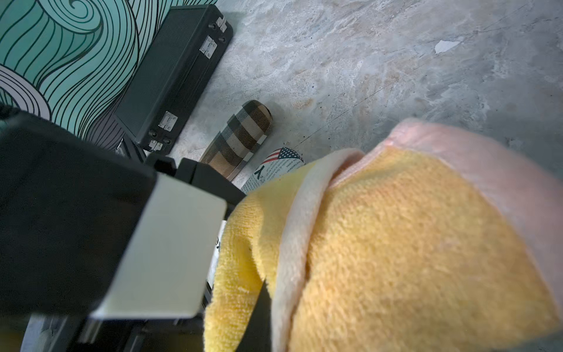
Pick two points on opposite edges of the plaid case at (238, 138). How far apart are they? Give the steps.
True span ~ 5.8 cm
Edges: (224, 127), (255, 151)
Span in pixels = sqrt((255 - 224)**2 + (151 - 127)**2) = 39 px
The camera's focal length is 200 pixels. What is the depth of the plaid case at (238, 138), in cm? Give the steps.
Distance from the camera = focal length * true span / span in pixels = 200 * 5.8 / 39 = 29.7 cm
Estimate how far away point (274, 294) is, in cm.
7.4
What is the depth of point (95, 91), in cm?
51.0
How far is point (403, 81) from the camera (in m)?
0.23
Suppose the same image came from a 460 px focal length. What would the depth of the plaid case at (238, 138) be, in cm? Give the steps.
Distance from the camera = focal length * true span / span in pixels = 460 * 5.8 / 39 = 68.4 cm
